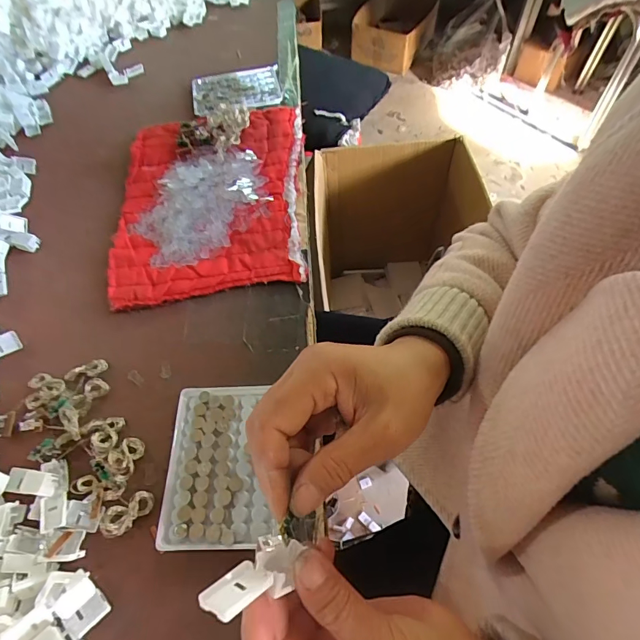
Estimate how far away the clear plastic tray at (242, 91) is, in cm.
61.5
